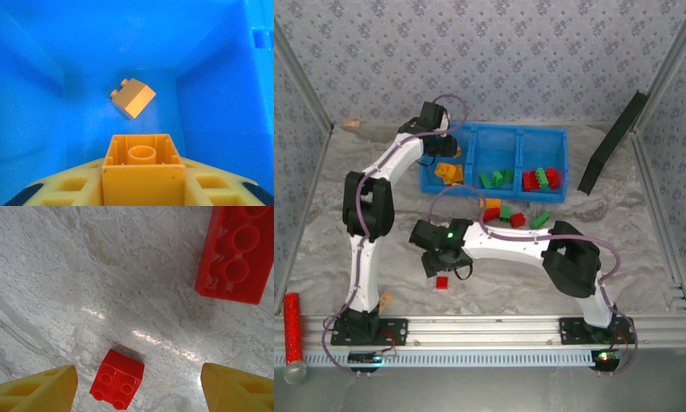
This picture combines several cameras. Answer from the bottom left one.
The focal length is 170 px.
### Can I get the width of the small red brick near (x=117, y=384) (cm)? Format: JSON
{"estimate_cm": 3}

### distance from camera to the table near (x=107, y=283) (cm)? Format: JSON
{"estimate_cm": 12}

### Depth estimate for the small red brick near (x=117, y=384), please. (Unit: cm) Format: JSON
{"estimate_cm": 12}

